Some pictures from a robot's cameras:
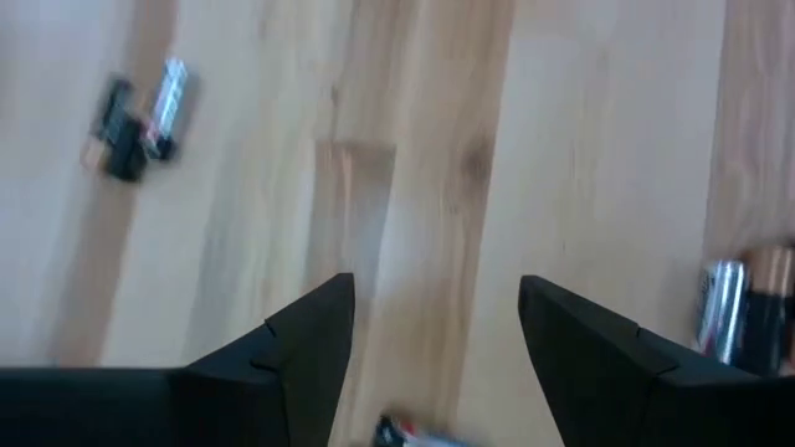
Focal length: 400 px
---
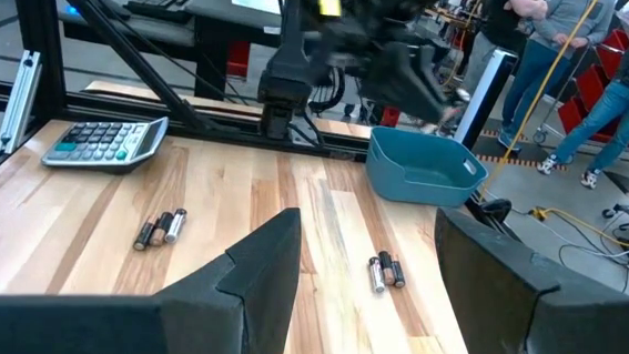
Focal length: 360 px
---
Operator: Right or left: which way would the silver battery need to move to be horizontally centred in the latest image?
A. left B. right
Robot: B
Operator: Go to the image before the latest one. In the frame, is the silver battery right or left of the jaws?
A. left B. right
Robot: B
